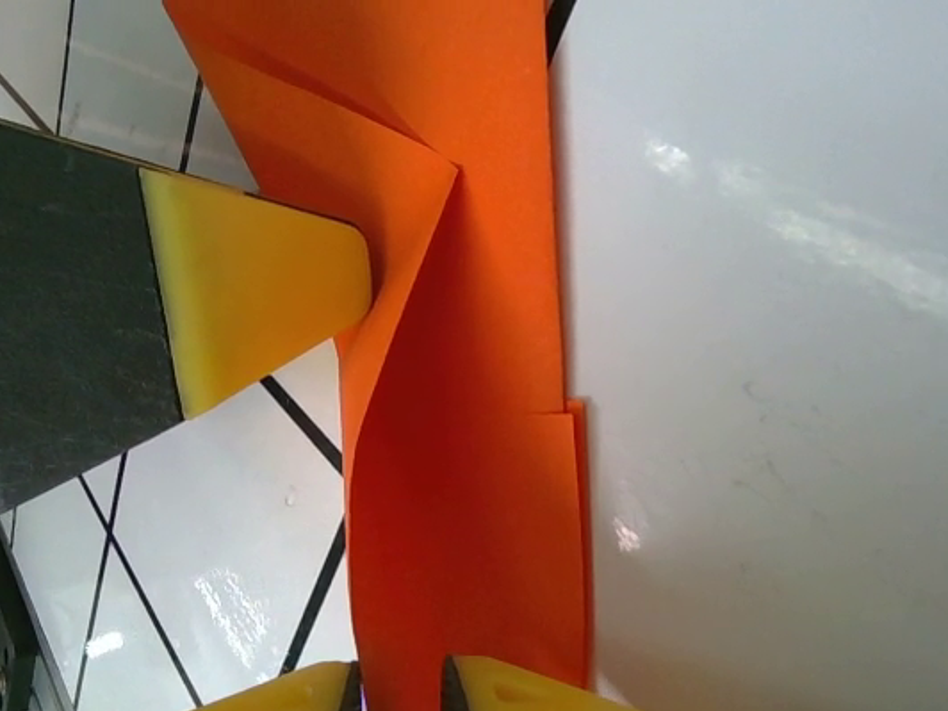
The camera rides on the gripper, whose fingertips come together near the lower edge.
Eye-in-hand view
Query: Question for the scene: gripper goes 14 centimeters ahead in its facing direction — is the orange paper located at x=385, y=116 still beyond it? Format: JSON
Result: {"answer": false}
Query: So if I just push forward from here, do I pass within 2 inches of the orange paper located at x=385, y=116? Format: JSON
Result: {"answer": false}
